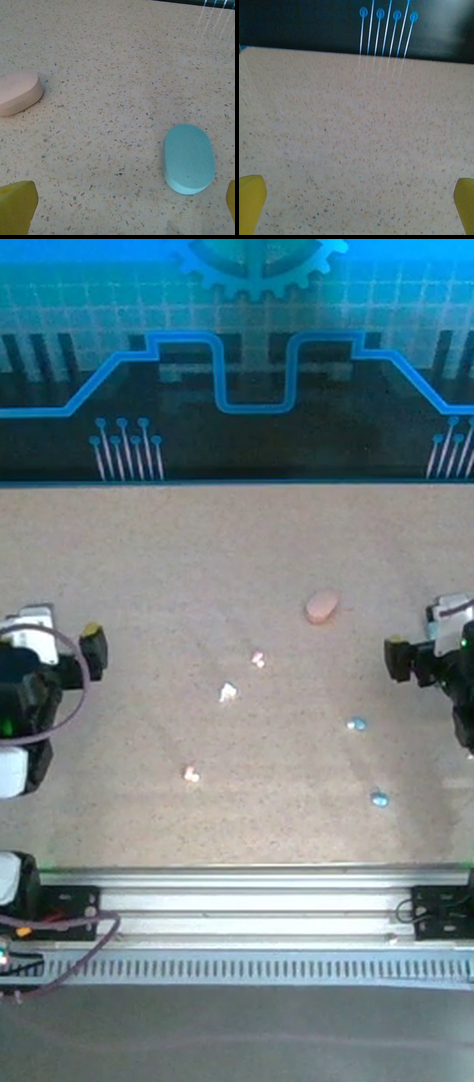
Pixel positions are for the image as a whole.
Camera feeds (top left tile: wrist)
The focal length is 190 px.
Question: How far ahead of the fingertips is the teal charging case at pixel [189, 158], measured along the gripper's pointing direction? A rough figure will do. Reply in plain English.
Answer: 2 inches forward.

Question: How far across, left or right, is the teal charging case at pixel [189, 158] from the jaws? A rough figure will do. Reply in plain English.
Answer: 2 inches right to line up with the teal charging case at pixel [189, 158].

